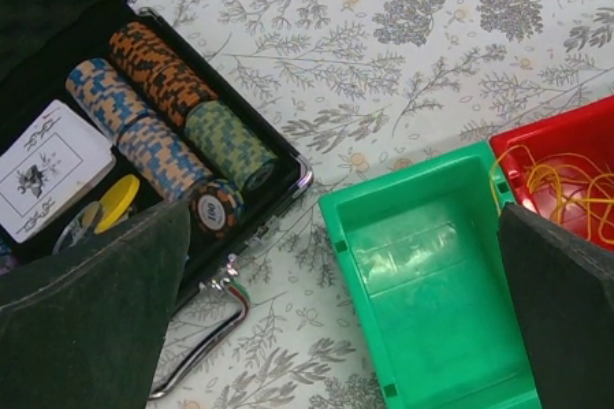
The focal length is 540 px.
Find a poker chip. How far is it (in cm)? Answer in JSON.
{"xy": [218, 133], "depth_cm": 39.5}
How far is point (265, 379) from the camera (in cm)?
38.5
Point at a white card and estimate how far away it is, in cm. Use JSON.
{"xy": [60, 159], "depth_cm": 40.9}
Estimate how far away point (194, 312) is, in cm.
39.9
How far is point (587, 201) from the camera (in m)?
0.408
